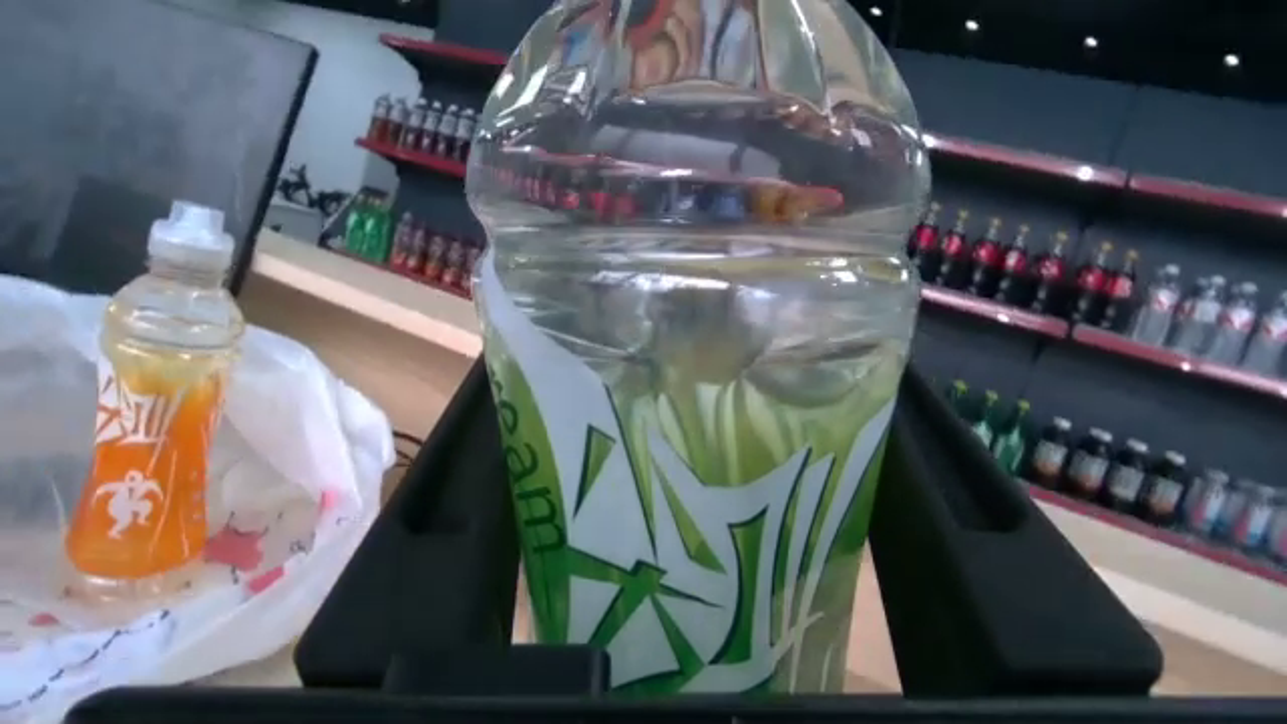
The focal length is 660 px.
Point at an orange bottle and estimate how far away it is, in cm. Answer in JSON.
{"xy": [141, 433], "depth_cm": 35.8}
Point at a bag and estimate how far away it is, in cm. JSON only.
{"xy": [302, 523], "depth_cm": 45.6}
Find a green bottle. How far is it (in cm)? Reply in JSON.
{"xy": [694, 403], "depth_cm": 8.2}
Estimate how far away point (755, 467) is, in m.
0.082
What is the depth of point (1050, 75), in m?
1.824
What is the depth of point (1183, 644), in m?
0.416
